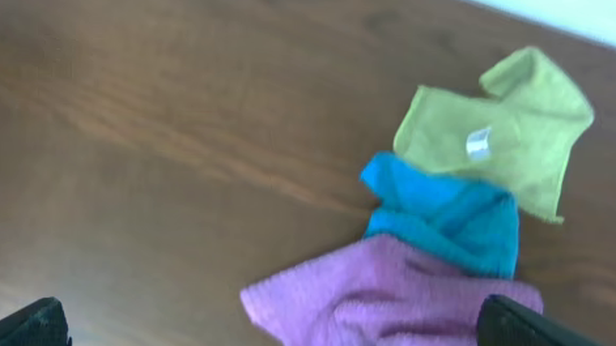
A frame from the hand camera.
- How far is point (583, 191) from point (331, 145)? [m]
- about 0.293 meters
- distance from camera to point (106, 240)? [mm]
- about 381 millimeters
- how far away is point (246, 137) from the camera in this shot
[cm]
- about 44.8 centimeters
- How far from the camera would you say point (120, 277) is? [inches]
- about 14.6 inches
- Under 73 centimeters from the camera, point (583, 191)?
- yes
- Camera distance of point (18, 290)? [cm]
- about 35.0 centimeters
